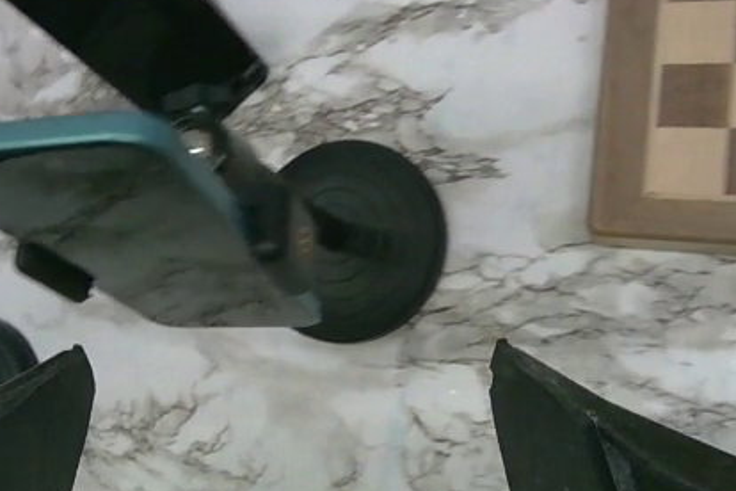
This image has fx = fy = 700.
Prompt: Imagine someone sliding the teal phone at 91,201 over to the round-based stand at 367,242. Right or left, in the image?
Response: Right

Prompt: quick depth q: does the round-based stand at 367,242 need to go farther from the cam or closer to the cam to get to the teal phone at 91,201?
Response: Closer

